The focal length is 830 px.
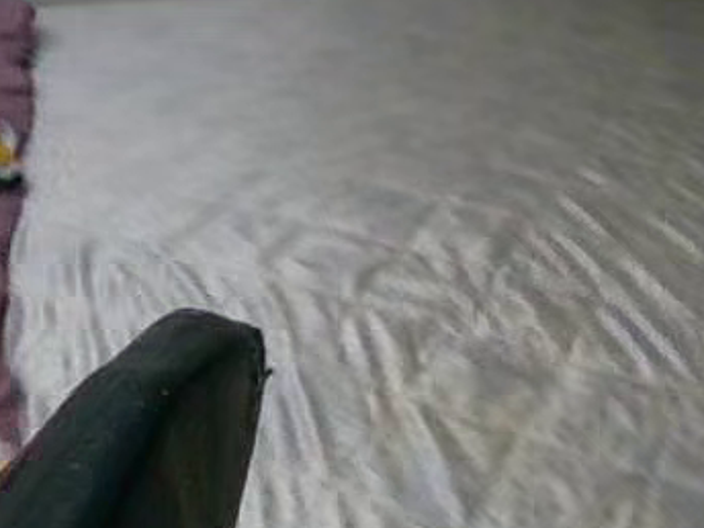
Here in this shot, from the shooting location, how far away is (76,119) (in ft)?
3.178

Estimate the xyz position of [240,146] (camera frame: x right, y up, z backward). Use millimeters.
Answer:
(-115, 124, -913)

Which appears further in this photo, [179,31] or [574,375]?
[179,31]

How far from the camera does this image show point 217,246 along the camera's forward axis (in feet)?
2.492

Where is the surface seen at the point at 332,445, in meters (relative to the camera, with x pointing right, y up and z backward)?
(-0.012, -0.121, -0.561)

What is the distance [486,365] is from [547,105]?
487 mm

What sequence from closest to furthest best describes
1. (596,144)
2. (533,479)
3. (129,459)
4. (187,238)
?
(129,459) → (533,479) → (187,238) → (596,144)

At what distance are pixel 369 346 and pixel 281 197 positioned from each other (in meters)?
0.239

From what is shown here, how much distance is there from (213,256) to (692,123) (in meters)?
0.589

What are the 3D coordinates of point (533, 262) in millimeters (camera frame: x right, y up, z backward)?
(161, 1, -729)

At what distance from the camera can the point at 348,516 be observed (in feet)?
1.681

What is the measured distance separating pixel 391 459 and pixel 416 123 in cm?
50.4

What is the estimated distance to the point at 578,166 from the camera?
87.5 cm

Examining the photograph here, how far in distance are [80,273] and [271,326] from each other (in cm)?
17.9

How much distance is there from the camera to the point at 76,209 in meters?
0.816

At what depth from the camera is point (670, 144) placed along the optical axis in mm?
916

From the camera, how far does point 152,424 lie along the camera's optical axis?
73 mm

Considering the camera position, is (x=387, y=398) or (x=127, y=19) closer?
(x=387, y=398)

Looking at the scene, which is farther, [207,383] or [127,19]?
[127,19]

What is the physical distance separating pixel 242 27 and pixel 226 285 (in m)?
0.613

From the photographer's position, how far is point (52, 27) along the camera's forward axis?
1.197 meters

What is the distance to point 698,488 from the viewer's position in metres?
0.515

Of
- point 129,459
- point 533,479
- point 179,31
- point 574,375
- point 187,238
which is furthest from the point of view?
point 179,31
